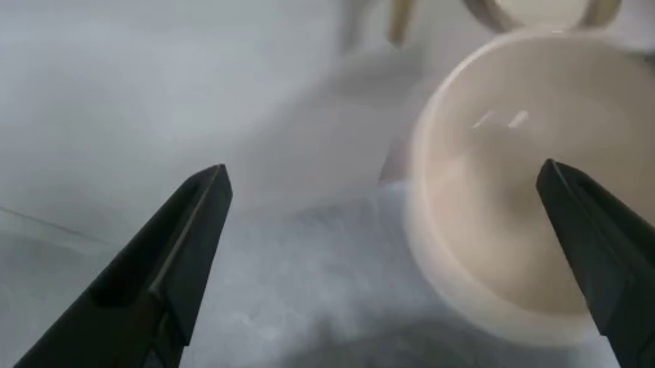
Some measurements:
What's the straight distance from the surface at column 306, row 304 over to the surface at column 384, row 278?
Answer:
5.8 in.
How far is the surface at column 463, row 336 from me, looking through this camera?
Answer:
28.8 in.
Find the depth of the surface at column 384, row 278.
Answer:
30.0 in.
